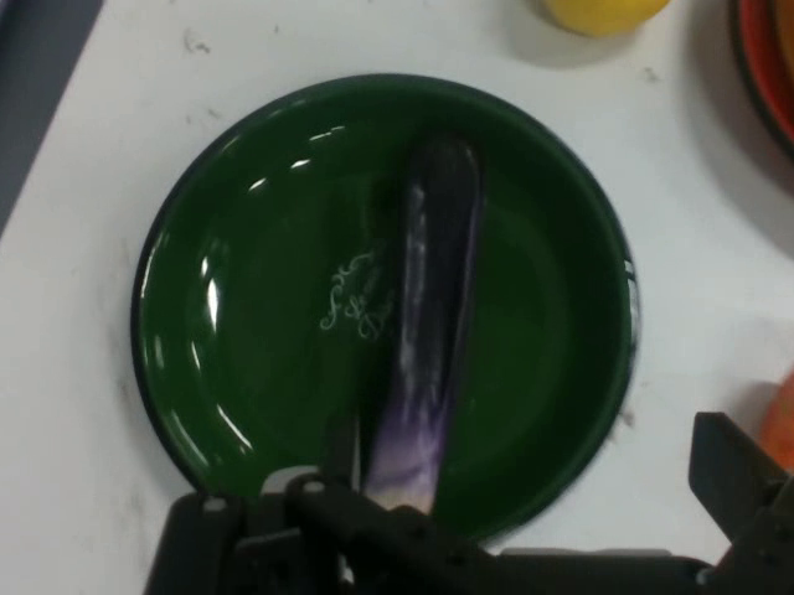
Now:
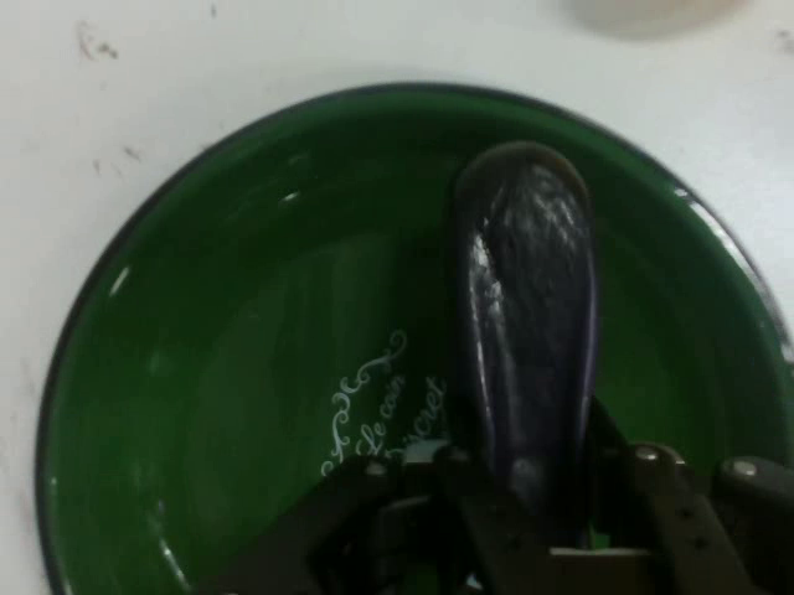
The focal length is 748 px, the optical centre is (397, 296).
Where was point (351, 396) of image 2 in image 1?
[345, 276]
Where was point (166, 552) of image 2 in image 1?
[209, 365]
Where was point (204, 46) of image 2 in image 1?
[267, 50]
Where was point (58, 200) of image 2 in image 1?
[160, 139]
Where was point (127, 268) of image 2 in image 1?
[206, 174]
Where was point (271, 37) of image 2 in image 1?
[312, 48]
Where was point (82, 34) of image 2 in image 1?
[188, 36]
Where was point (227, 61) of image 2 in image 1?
[282, 60]
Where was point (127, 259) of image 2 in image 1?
[207, 168]
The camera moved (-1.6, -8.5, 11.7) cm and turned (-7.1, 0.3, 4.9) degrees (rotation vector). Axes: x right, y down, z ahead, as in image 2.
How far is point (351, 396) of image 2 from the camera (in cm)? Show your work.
Same point in image 1: (345, 276)
Lens distortion: small
With the camera's turn undone = (345, 276) rotated by (7.1, -0.3, -4.9) degrees = (335, 187)
Parallax in y = 187 - 396 = -209 px
Pixels from centre = 187 - 296 = -109 px
Depth = (focal length · move down - pixels from centre · move ahead) / parallax = (748 · (-8.5) - (-109) · 11.7) / (-209) = (-6358 - (-1275.3)) / (-209) = -5082.7 / (-209) = 24.3 cm
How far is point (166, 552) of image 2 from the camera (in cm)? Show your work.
Same point in image 1: (209, 365)
Lens distortion: small
With the camera's turn undone = (209, 365) rotated by (7.1, -0.3, -4.9) degrees = (208, 288)
Parallax in y = 288 - 552 = -264 px
Pixels from centre = 288 - 296 = -8 px
Depth = (focal length · move down - pixels from centre · move ahead) / parallax = (748 · (-8.5) - (-8) · 11.7) / (-264) = (-6358 - (-93.6)) / (-264) = -6264.4 / (-264) = 23.7 cm
